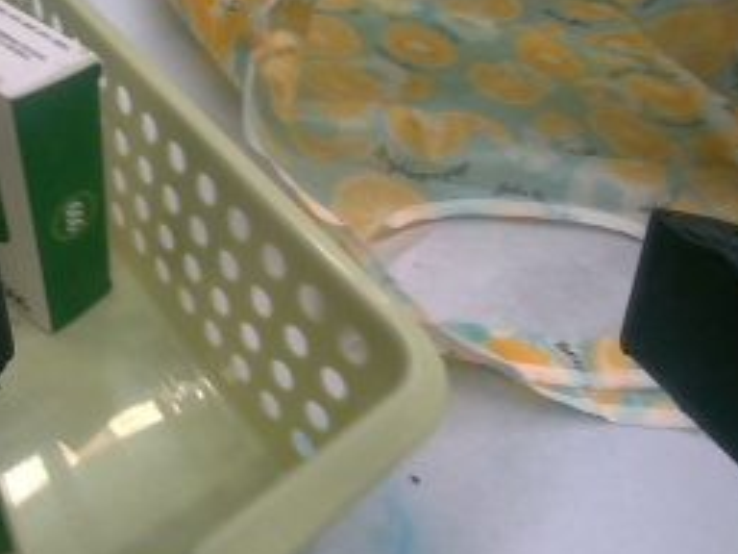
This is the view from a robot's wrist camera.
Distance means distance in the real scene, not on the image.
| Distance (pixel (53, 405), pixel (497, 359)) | 15.5 centimeters |
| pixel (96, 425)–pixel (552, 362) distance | 16.8 centimeters |
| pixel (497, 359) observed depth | 24.0 centimeters |
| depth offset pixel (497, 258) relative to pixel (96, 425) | 10.6 centimeters |
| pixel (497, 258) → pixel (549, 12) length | 11.1 centimeters |
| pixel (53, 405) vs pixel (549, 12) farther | pixel (549, 12) |
